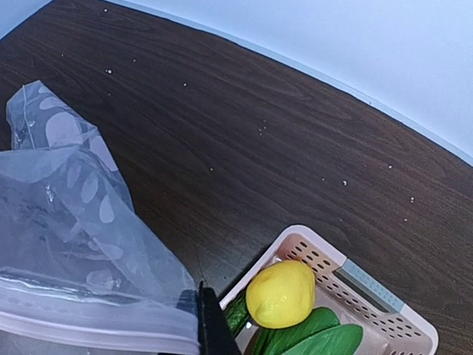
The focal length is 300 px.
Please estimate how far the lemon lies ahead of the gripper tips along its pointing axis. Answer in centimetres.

Only counting the approach direction, the lemon is forward of the fingertip plane by 9.9 cm.

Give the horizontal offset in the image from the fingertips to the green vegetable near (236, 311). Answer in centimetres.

Relative to the jaws, the side-to-side position of the green vegetable near (236, 311) is 3.8 cm right.

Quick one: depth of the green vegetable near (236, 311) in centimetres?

From where the picture was taken, the green vegetable near (236, 311) is about 26.3 cm away.

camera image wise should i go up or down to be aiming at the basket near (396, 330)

As shown by the wrist cam, the gripper reaches the basket in aim by moving down.

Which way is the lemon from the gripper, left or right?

In the photo, the lemon is found to the right of the gripper.

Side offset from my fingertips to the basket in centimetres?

The lateral move that lines the hand up with the basket is 20.8 cm right.

